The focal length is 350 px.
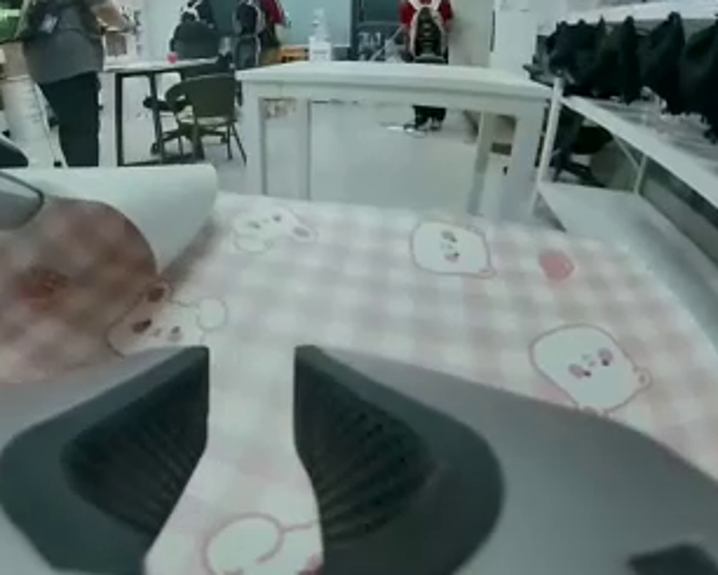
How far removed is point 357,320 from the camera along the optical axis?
27.0cm

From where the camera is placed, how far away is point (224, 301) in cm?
26.5

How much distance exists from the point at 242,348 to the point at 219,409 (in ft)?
0.157

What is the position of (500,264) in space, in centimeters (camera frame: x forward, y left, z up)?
(34.1, -13.2, 1.8)

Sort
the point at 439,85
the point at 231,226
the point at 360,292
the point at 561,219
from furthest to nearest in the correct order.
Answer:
the point at 561,219, the point at 439,85, the point at 231,226, the point at 360,292

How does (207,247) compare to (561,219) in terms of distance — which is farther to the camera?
(561,219)

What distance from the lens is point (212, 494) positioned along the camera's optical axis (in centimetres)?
16.0

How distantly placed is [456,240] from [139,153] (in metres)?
2.824

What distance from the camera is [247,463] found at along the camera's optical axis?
0.177 m

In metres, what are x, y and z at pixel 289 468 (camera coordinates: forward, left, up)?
(0.179, 0.030, -0.092)

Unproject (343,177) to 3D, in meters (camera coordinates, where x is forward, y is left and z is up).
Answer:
(2.241, 0.079, 0.701)

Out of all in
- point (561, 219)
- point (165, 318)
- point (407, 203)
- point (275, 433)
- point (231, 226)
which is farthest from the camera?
point (407, 203)

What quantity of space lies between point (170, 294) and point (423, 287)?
8.08 inches

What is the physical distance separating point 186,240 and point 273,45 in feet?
12.172

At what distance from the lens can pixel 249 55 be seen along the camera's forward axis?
9.524 feet

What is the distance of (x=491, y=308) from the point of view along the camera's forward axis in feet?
0.961

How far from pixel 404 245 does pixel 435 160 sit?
2.501m

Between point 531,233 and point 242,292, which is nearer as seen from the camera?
point 242,292

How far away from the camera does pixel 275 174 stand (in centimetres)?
217.0

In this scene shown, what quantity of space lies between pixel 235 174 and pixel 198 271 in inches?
80.88

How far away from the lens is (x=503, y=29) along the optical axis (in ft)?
11.431

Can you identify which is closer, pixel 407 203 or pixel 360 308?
pixel 360 308

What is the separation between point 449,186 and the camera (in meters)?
2.235
